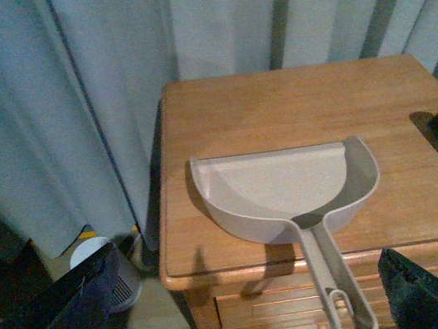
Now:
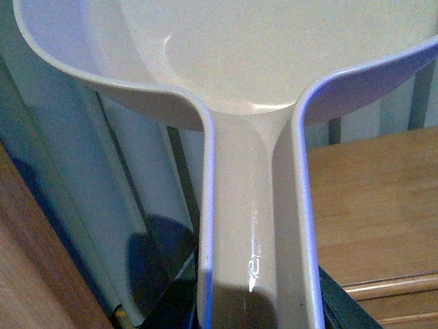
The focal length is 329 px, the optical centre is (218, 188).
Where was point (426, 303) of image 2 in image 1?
hidden
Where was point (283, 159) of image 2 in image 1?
moved
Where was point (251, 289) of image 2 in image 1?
moved
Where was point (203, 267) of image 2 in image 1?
moved
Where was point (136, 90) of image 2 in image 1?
moved
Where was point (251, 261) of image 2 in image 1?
moved
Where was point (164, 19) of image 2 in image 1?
out of view
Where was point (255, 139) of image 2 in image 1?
moved
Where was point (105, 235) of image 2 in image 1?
out of view
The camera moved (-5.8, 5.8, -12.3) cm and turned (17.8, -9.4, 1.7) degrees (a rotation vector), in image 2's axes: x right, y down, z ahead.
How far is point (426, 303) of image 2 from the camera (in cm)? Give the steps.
Same point in image 1: hidden, so can't triangulate
Depth ≈ 44.6 cm
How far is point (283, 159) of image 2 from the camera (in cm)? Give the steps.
Same point in image 1: it moved, so can't triangulate
Depth ≈ 10.1 cm
